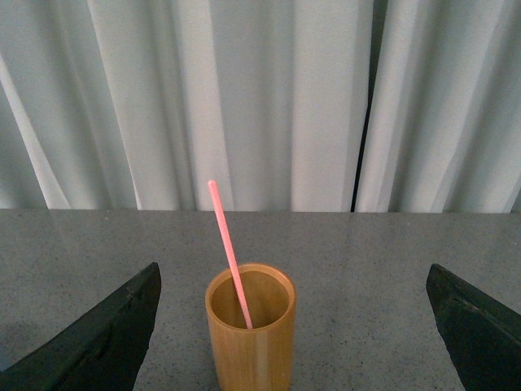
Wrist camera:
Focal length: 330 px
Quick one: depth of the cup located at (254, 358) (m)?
Around 0.272 m.
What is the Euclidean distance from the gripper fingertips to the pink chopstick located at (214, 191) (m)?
Around 0.215 m.
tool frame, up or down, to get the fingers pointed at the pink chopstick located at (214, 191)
Down.
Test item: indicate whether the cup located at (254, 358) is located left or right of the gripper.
Left.
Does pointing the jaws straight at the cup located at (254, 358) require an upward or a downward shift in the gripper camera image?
Down.
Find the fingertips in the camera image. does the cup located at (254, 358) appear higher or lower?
Lower.
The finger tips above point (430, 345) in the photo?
Yes.
